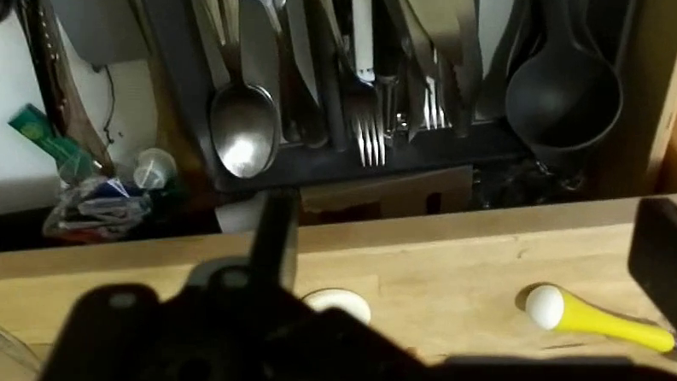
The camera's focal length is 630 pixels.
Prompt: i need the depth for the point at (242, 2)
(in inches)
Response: 17.8 inches.

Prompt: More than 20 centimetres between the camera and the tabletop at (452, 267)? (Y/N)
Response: Y

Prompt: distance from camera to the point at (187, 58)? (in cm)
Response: Somewhere near 47.1 centimetres.

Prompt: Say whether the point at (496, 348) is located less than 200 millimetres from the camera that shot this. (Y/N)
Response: N

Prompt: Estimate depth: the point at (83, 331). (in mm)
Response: Maybe 101 millimetres.

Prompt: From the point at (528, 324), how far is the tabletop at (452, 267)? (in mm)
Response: The distance is about 85 millimetres.

